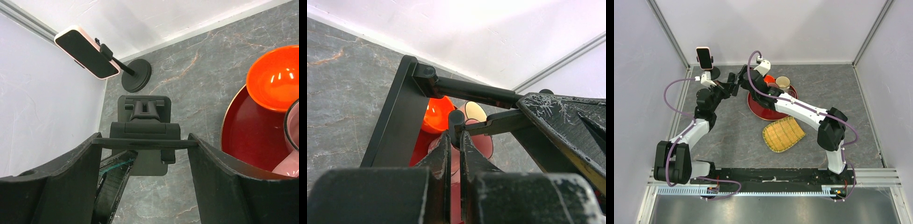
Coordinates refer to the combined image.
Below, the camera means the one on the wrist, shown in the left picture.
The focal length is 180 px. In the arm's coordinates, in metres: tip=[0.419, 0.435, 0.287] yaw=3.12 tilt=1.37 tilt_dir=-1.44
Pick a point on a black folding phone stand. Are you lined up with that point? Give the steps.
Black folding phone stand: at (145, 112)
Spot straight below the gripper: (146, 137)
Error right in the picture ≈ -0.019 m
Error up in the picture ≈ 0.038 m
Picture right, in the arm's axes = (cos(yaw), sin(yaw)) = (cos(3.12), sin(3.12)) = (-1.000, 0.022)
Picture up, in the arm's axes = (-sin(yaw), cos(yaw)) = (-0.022, -1.000)
Move = error right × picture right + error up × picture up = -0.019 × (-1.000, 0.022) + 0.038 × (-0.022, -1.000) = (0.018, -0.038) m
Target = tip + move = (0.419, 0.435) + (0.018, -0.038) = (0.437, 0.397) m
Length of the move = √(0.018² + (-0.038)²) = 0.042 m
Lined up (within 0.02 m)? 0.042 ≥ 0.02, so no
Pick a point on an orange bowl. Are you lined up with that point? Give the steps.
Orange bowl: at (273, 77)
Spot straight below the gripper: (146, 137)
Error right in the picture ≈ 0.108 m
Error up in the picture ≈ 0.142 m
Picture right, in the arm's axes = (cos(yaw), sin(yaw)) = (cos(3.12), sin(3.12)) = (-1.000, 0.022)
Picture up, in the arm's axes = (-sin(yaw), cos(yaw)) = (-0.022, -1.000)
Move = error right × picture right + error up × picture up = 0.108 × (-1.000, 0.022) + 0.142 × (-0.022, -1.000) = (-0.111, -0.140) m
Target = tip + move = (0.419, 0.435) + (-0.111, -0.140) = (0.308, 0.295) m
Length of the move = √((-0.111)² + (-0.140)²) = 0.179 m
Lined up (within 0.02 m)? 0.179 ≥ 0.02, so no
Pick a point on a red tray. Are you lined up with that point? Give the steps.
Red tray: at (243, 135)
Spot straight below the gripper: (146, 137)
Error right in the picture ≈ 0.034 m
Error up in the picture ≈ 0.063 m
Picture right, in the arm's axes = (cos(yaw), sin(yaw)) = (cos(3.12), sin(3.12)) = (-1.000, 0.022)
Picture up, in the arm's axes = (-sin(yaw), cos(yaw)) = (-0.022, -1.000)
Move = error right × picture right + error up × picture up = 0.034 × (-1.000, 0.022) + 0.063 × (-0.022, -1.000) = (-0.035, -0.062) m
Target = tip + move = (0.419, 0.435) + (-0.035, -0.062) = (0.384, 0.373) m
Length of the move = √((-0.035)² + (-0.062)²) = 0.071 m
Lined up (within 0.02 m)? 0.071 ≥ 0.02, so no
